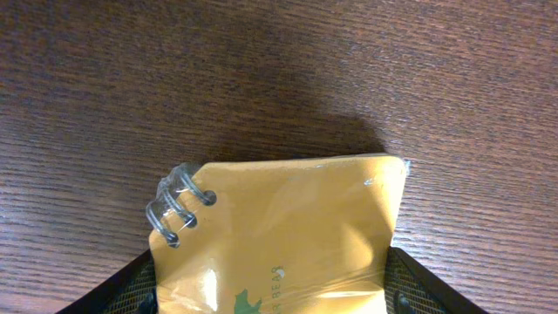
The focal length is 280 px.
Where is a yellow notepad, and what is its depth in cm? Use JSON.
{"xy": [282, 253], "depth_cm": 8.6}
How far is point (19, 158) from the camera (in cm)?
9.0
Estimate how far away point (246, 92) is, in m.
0.092
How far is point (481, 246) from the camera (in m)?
0.110
